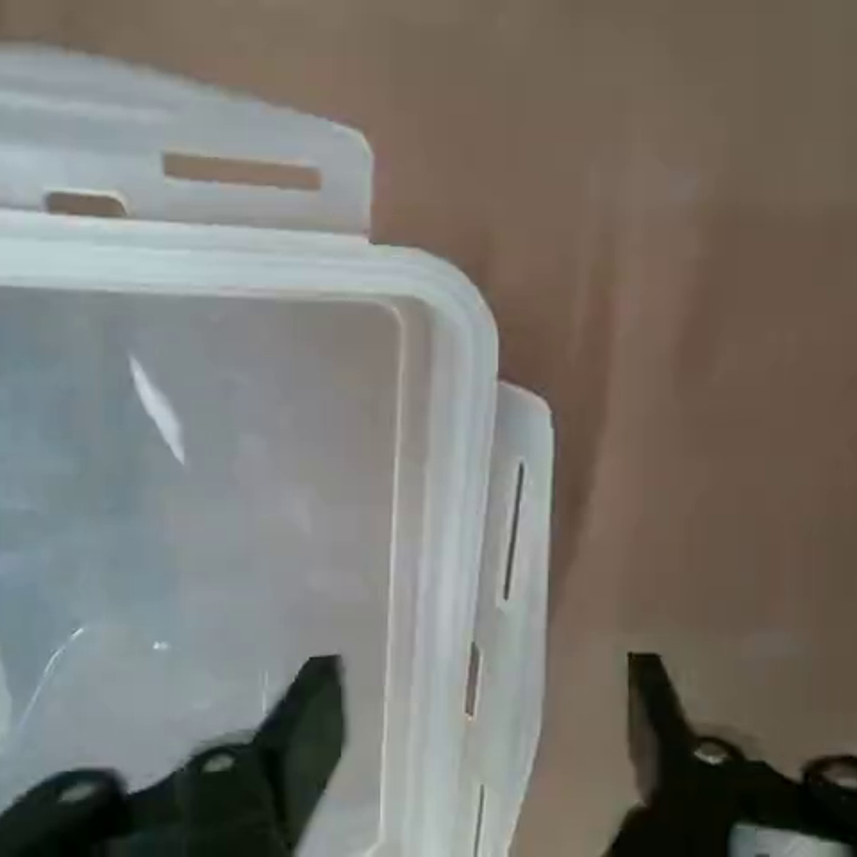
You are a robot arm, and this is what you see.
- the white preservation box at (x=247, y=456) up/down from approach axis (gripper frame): up 1.5 in
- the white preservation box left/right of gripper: left
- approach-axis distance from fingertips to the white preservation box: 3.2 in
